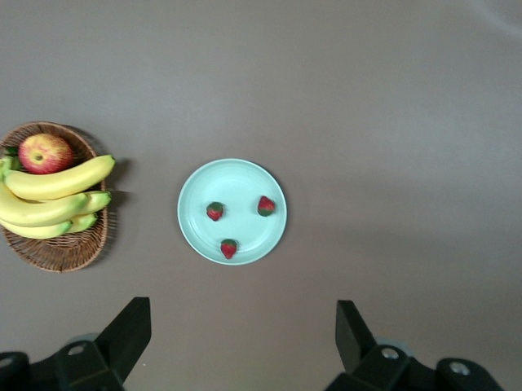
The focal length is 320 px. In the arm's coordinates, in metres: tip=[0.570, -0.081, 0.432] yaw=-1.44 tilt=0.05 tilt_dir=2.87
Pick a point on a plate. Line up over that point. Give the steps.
Plate: at (236, 174)
Spot straight below the gripper: (262, 203)
Gap right in the picture ≈ -0.048 m
Gap up in the picture ≈ 0.050 m
Picture right, in the arm's axes = (cos(yaw), sin(yaw)) = (cos(-1.44), sin(-1.44)) = (0.130, -0.991)
Picture up, in the arm's axes = (-sin(yaw), cos(yaw)) = (0.991, 0.130)
Move = gap right * picture right + gap up * picture up = -0.048 * (0.130, -0.991) + 0.050 * (0.991, 0.130) = (0.043, 0.054) m
Goal = tip + move = (0.570, -0.081) + (0.043, 0.054) = (0.613, -0.027) m
Length of the move = sqrt(0.043^2 + 0.054^2) = 0.069 m
Lined up before moving (within 0.02 m)? 0.069 >= 0.02, so no
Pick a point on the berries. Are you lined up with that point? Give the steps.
Berries: at (214, 210)
Spot straight below the gripper: (262, 203)
Gap right in the picture ≈ -0.085 m
Gap up in the picture ≈ -0.011 m
Picture right, in the arm's axes = (cos(yaw), sin(yaw)) = (cos(-1.44), sin(-1.44)) = (0.130, -0.991)
Picture up, in the arm's axes = (-sin(yaw), cos(yaw)) = (0.991, 0.130)
Move = gap right * picture right + gap up * picture up = -0.085 * (0.130, -0.991) + (-0.011) * (0.991, 0.130) = (-0.022, 0.083) m
Goal = tip + move = (0.570, -0.081) + (-0.022, 0.083) = (0.548, 0.002) m
Length of the move = sqrt((-0.022)^2 + 0.083^2) = 0.086 m
Lined up (within 0.02 m)? 0.086 >= 0.02, so no
